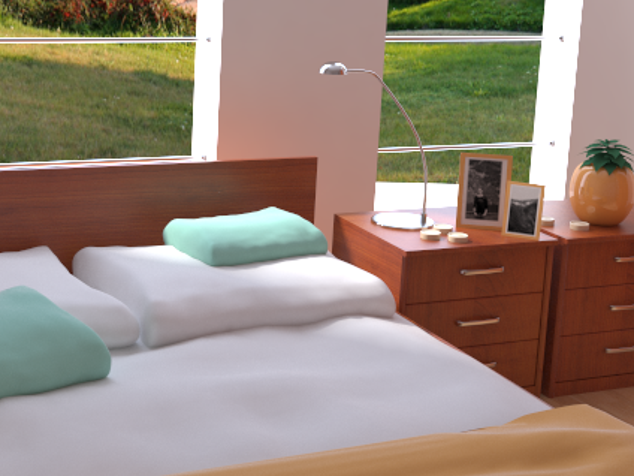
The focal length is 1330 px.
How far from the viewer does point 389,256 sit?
324cm

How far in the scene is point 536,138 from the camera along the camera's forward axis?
14.3 ft

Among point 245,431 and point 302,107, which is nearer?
point 245,431

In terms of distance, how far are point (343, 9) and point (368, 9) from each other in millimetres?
82

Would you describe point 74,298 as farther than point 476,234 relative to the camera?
No

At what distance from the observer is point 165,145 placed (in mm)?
5784

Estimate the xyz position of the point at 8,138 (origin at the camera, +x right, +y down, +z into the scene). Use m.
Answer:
(-1.30, -0.42, 5.52)

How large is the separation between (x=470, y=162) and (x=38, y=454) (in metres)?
1.57

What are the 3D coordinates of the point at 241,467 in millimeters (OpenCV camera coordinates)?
(-123, 368, 2158)

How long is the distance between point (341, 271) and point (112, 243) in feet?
2.04

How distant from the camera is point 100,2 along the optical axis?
5521 mm

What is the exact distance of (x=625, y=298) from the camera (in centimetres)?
353

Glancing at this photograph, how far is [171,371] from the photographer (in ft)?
8.65

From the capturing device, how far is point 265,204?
3.49 meters

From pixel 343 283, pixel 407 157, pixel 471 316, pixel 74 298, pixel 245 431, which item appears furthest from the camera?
pixel 407 157

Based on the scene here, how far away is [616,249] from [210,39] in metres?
1.23

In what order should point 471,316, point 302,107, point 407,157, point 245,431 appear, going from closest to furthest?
point 245,431
point 471,316
point 302,107
point 407,157

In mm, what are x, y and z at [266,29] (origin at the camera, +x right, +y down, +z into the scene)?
(-138, -577, 3640)

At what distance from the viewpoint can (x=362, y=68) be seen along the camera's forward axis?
3.80 m

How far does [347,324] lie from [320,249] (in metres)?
0.29

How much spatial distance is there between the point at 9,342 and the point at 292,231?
0.91 m

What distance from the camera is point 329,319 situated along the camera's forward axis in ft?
9.76

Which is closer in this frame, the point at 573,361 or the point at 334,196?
the point at 573,361
